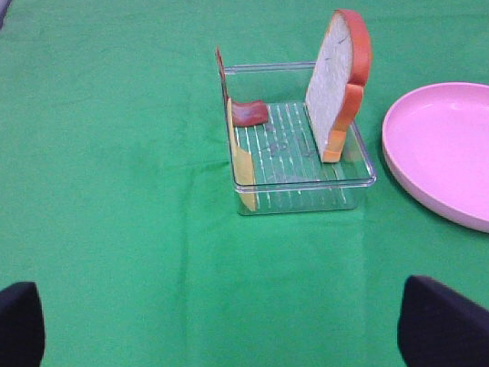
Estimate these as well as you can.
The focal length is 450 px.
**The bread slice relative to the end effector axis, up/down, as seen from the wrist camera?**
Up by 18 mm.

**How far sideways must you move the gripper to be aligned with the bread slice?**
Right by 119 mm.

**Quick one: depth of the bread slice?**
About 437 mm.

